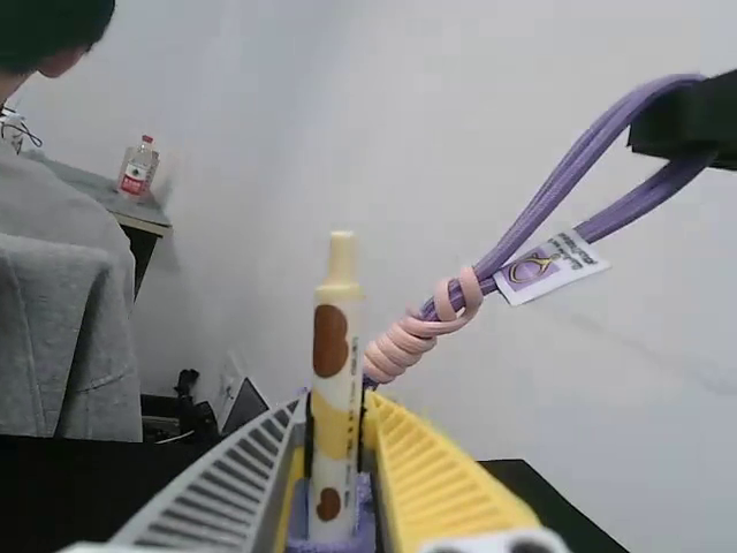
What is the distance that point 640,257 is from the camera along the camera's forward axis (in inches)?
26.77

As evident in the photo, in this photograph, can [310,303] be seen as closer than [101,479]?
No

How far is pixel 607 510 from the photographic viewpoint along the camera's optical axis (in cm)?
63.7

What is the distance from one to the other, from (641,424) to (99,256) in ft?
2.04

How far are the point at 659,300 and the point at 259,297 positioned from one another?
1159 millimetres

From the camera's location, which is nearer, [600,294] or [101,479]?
[101,479]

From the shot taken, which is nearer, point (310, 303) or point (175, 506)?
point (175, 506)

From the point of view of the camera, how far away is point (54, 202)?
1.562 feet

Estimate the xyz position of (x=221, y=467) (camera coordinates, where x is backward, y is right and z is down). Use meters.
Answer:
(-0.094, -0.024, 0.035)

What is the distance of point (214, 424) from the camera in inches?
62.24

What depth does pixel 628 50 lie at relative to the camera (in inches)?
30.37

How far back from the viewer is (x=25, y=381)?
1.371 feet

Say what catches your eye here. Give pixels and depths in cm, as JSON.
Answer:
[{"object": "pen", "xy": [336, 347], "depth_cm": 11.7}]

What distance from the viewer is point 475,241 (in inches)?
36.48

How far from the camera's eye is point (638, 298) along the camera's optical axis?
66.8cm

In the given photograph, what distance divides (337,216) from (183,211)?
0.66m

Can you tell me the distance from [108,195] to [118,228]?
1169 mm

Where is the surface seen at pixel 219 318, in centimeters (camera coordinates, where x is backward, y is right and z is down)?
(-182.7, -47.5, 16.2)
